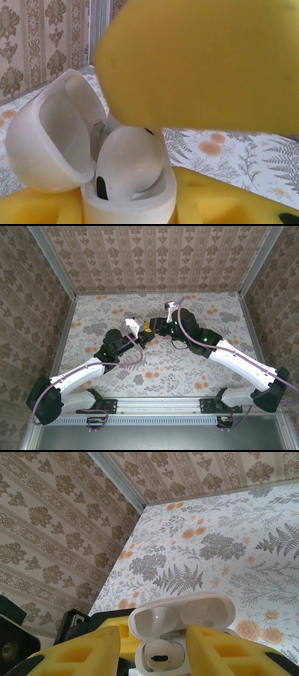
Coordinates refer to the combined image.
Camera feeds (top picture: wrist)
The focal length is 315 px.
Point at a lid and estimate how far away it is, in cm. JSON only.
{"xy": [43, 139], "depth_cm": 5.9}
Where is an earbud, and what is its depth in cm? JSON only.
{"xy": [132, 159], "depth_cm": 6.7}
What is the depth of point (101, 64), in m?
0.053
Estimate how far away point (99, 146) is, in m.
0.078
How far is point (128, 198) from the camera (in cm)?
6.5
